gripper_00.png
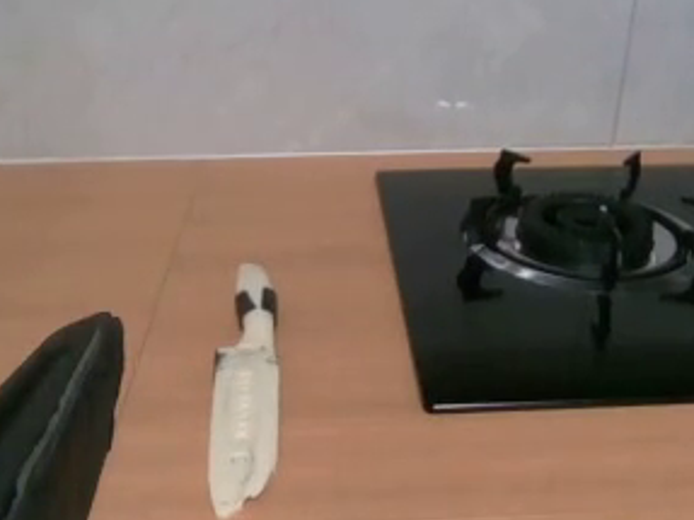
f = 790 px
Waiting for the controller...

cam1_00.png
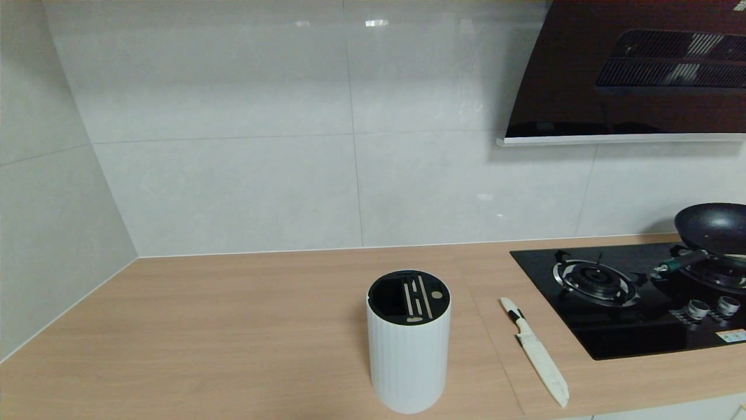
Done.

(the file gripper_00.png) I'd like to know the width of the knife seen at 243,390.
4 cm

